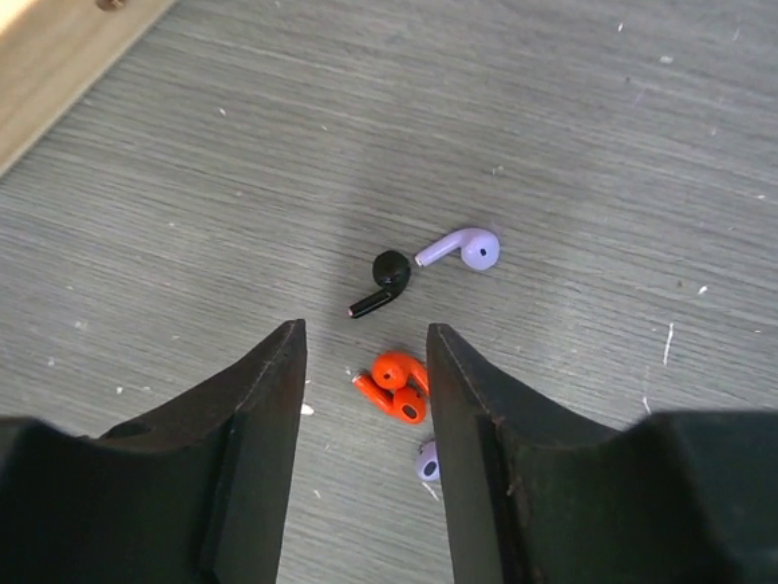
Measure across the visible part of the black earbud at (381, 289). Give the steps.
True span ≈ 2.7 cm
Edges: (370, 311), (401, 253)
Span in the image = √((401 - 370)² + (311 - 253)²) = 66 px
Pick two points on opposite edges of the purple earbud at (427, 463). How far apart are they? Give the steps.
True span ≈ 1.5 cm
Edges: (427, 442), (427, 480)
Span in the image = 480 - 442 = 38 px
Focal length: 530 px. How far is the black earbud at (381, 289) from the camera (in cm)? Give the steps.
Depth = focal length · true span / span in the image = 530 · 2.7 / 66 = 21.7 cm
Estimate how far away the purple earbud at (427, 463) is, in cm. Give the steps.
Depth = focal length · true span / span in the image = 530 · 1.5 / 38 = 20.9 cm
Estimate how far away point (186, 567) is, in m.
0.06
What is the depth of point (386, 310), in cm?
21.9
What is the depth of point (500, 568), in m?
0.07
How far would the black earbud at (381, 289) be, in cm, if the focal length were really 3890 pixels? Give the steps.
Depth = focal length · true span / span in the image = 3890 · 2.7 / 66 = 159.1 cm
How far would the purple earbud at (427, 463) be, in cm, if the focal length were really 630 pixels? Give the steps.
Depth = focal length · true span / span in the image = 630 · 1.5 / 38 = 24.9 cm
